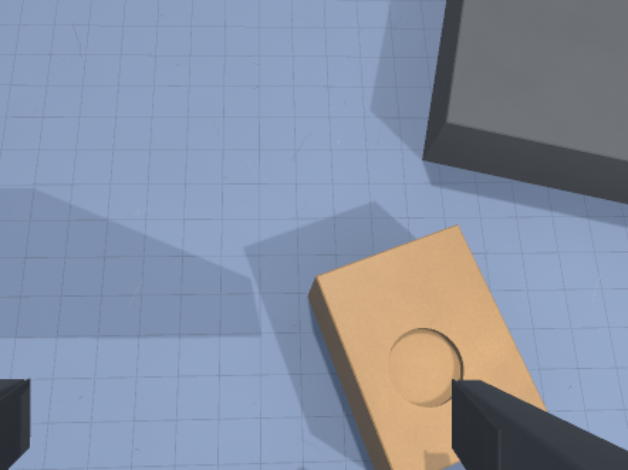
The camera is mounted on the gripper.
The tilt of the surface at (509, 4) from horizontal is 0°.
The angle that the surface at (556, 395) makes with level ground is 0°.
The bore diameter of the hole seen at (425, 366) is 2.4 cm.
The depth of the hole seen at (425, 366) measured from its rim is 0.4 cm.
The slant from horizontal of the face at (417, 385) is 0°.
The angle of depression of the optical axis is 74°.
